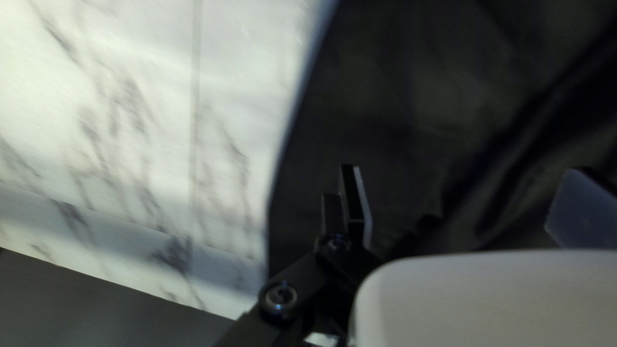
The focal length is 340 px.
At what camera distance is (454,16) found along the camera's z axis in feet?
0.551

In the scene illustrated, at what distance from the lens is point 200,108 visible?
245 mm

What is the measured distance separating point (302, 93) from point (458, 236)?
0.149 metres

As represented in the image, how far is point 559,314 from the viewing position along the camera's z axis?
6.8 centimetres

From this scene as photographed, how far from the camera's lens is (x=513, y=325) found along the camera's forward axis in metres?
0.067

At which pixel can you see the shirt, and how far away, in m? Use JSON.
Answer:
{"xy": [411, 96], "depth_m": 0.196}

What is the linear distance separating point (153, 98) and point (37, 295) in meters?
0.398

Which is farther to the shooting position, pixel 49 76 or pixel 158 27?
pixel 49 76

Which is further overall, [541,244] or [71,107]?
[71,107]

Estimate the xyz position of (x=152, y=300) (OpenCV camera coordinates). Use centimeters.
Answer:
(-21.4, 15.9, 47.8)

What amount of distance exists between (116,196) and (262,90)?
0.200 metres

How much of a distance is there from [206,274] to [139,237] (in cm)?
8.2

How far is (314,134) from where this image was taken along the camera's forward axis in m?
0.229

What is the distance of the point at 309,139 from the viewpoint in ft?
0.764

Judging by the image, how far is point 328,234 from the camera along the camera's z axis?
0.111 meters

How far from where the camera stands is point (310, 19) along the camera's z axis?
190 mm

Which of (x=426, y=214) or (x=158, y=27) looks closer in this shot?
(x=158, y=27)

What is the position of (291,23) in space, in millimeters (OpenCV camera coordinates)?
(-10, -88, 194)
